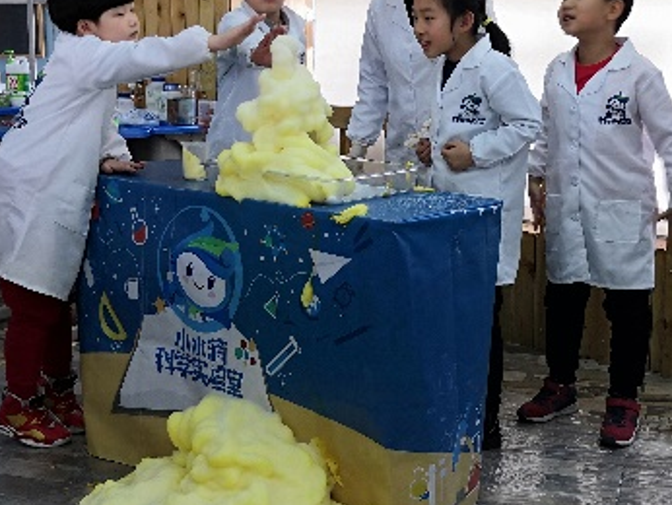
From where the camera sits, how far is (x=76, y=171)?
2.69 m

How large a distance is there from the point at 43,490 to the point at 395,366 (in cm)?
107

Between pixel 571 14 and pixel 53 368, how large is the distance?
1837mm

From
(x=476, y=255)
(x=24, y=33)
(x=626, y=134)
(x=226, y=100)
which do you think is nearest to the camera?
(x=476, y=255)

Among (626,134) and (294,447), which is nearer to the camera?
(294,447)

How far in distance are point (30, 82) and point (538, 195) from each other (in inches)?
133

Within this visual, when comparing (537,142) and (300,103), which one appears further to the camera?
(537,142)

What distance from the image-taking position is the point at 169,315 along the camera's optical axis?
2.55 m

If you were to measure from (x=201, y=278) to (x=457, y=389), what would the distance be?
67cm

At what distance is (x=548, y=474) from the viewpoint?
2696mm

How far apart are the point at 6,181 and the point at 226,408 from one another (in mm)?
927

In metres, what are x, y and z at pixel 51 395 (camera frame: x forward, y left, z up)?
(3.09, 0.85, -0.42)

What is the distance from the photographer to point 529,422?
121 inches

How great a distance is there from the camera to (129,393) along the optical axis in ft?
8.87

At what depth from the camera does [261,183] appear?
7.49 ft

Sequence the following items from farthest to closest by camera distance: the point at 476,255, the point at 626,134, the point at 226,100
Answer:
the point at 226,100
the point at 626,134
the point at 476,255

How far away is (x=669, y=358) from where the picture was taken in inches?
140

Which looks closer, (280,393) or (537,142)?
(280,393)

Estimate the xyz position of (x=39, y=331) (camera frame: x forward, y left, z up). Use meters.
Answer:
(2.90, 0.83, -0.22)

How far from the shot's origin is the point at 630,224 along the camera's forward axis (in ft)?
9.26

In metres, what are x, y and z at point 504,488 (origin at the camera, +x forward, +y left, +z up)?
(2.61, -0.44, -0.61)

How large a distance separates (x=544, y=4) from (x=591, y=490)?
2.09m

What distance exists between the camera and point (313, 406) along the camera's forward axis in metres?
2.29
